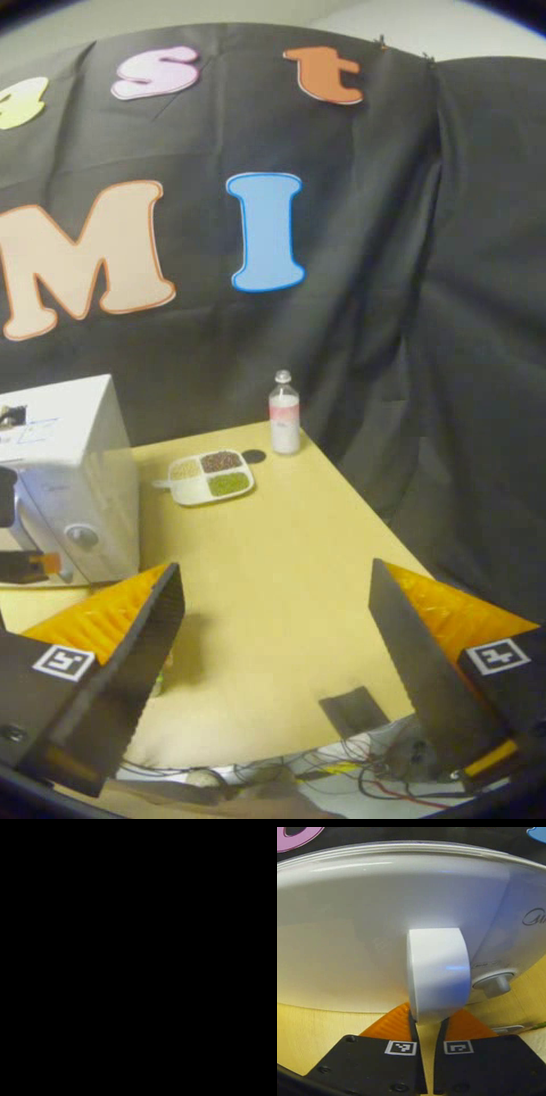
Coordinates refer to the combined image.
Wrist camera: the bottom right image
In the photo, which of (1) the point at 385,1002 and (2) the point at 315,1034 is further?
(2) the point at 315,1034

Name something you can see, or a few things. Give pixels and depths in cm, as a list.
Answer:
- microwave (345, 925): 6.9 cm

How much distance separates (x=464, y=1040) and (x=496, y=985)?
5.8cm

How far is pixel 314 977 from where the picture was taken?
112 mm

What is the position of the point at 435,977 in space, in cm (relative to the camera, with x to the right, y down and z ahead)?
(1.0, 0.7, 6.7)

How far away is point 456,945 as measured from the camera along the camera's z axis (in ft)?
0.225

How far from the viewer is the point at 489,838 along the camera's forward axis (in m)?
0.292

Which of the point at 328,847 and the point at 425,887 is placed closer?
the point at 425,887

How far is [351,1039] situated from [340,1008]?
0.367 feet

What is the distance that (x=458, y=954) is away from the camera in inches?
2.66

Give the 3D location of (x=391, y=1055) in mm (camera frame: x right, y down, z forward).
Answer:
(-11, 54, 71)

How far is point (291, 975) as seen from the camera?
0.111m

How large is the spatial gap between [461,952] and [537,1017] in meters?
0.258

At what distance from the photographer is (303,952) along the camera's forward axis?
0.085m

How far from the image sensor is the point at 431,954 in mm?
67

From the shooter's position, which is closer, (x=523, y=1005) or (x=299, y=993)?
(x=299, y=993)

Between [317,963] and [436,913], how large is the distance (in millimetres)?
80

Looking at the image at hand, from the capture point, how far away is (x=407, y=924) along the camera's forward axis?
70 millimetres
